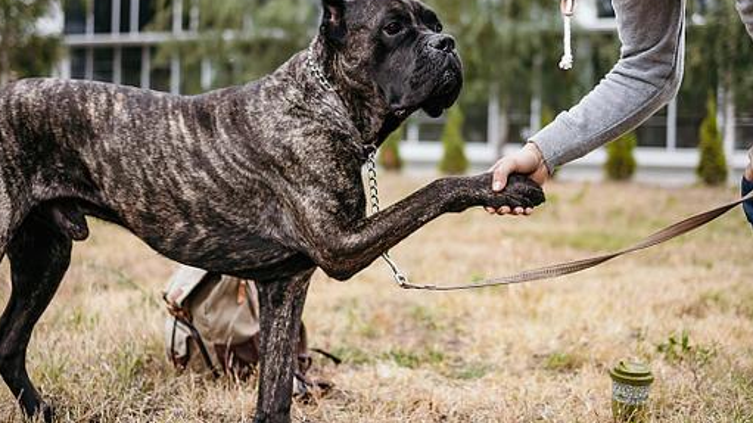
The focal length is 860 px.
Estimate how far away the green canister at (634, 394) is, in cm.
306.1
